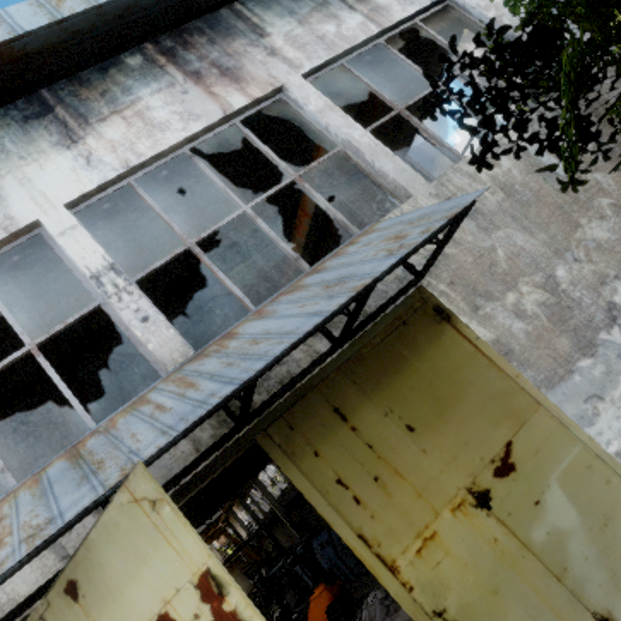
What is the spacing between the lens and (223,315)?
62.9 ft

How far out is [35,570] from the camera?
466 cm

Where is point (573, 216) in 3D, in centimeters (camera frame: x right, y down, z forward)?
(357, -128, 795)

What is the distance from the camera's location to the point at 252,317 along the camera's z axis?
601cm

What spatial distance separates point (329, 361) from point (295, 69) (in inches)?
191

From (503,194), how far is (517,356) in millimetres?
2497

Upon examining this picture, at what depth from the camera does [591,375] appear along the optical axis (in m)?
6.75

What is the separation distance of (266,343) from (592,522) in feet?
12.8

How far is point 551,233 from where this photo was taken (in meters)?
7.73

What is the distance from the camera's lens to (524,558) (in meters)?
5.55

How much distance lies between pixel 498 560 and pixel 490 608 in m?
0.45

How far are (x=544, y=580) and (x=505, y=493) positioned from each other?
2.78ft

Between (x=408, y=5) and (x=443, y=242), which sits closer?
(x=443, y=242)

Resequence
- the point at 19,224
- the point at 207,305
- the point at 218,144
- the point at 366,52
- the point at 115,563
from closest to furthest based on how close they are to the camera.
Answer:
the point at 115,563
the point at 19,224
the point at 366,52
the point at 218,144
the point at 207,305

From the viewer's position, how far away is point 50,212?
6.47m

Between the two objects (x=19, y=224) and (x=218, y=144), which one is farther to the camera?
(x=218, y=144)

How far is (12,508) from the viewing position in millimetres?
4316

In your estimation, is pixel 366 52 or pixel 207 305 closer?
pixel 366 52

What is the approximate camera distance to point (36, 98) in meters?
7.30

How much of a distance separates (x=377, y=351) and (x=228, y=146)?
741 cm

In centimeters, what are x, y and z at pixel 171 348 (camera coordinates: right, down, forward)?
(-155, 42, 593)

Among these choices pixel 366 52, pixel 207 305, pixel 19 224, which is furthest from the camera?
pixel 207 305

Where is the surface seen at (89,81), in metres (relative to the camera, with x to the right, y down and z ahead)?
(-3.17, -3.27, 7.63)
